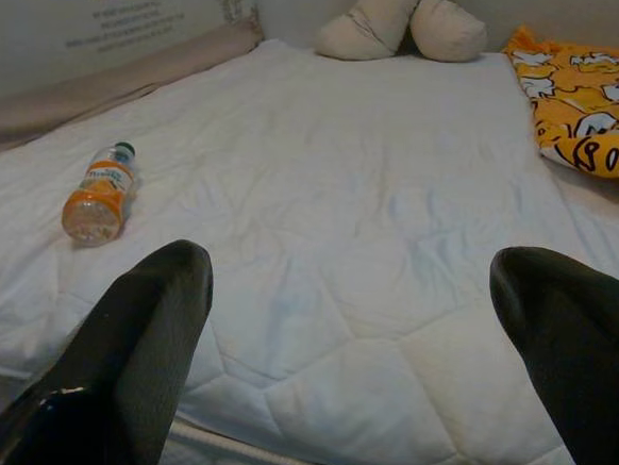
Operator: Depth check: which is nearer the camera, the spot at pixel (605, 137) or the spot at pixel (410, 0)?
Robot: spot at pixel (605, 137)
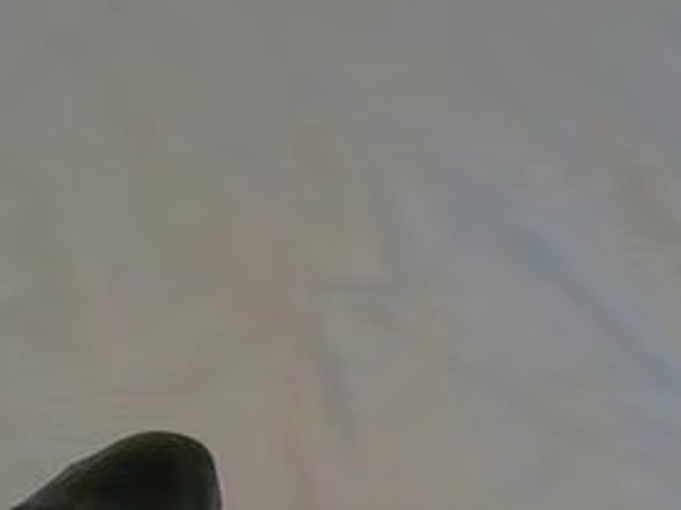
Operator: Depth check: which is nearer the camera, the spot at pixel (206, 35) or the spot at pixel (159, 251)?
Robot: spot at pixel (159, 251)
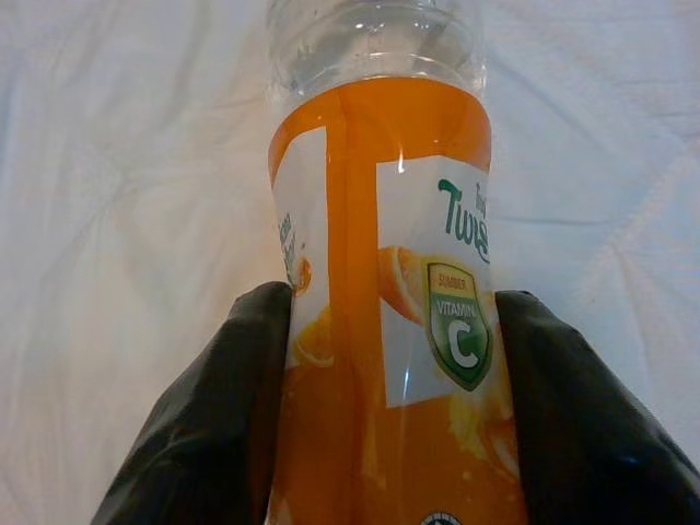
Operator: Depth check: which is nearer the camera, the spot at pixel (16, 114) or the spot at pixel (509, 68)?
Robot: spot at pixel (509, 68)
